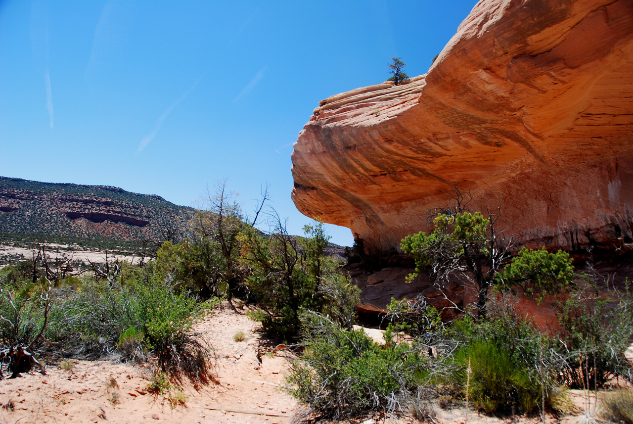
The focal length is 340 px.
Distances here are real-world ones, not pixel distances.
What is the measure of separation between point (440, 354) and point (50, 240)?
4159 cm

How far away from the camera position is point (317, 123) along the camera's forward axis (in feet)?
37.7

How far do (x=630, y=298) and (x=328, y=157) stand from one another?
8381 mm

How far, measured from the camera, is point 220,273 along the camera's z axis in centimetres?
1272

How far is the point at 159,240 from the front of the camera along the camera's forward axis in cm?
2031

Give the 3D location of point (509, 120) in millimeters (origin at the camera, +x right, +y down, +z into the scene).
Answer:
(4132, -1947, 7207)

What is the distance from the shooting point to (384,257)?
14.6 meters

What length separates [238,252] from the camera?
13.4 m

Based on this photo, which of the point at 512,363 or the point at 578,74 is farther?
the point at 578,74

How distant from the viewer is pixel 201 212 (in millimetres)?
14969

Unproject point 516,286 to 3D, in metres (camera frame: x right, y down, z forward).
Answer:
(3.79, 1.41, 6.41)

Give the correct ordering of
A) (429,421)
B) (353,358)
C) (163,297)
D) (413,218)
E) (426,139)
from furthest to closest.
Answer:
(413,218)
(426,139)
(163,297)
(353,358)
(429,421)

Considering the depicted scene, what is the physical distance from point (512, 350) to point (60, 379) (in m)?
6.42

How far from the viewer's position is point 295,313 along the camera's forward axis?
9.31 metres

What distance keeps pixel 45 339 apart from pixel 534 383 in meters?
6.83

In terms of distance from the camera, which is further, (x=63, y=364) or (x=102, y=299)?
(x=102, y=299)

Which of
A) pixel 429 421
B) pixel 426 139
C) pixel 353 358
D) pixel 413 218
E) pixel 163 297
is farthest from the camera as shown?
pixel 413 218

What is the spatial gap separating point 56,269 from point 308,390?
15433mm

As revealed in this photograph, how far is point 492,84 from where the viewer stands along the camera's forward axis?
21.0 ft

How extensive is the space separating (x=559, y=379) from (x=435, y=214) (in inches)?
278

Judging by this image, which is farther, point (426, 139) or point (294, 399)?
point (426, 139)

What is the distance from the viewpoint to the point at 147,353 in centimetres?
620

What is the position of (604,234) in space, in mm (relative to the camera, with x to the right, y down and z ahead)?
(6407, 506, 7492)
